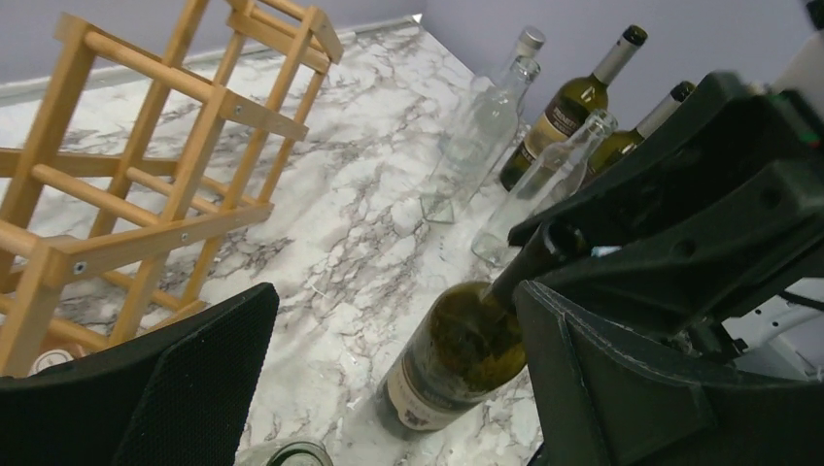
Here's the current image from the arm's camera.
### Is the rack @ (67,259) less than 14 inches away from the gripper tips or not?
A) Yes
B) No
A

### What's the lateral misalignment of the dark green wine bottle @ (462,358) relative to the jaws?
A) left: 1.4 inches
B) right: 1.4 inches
B

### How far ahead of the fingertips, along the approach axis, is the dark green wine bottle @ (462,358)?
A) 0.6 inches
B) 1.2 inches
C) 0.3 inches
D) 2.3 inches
B

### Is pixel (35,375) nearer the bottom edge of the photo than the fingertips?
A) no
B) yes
B

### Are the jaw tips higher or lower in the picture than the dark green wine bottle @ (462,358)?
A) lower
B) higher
B

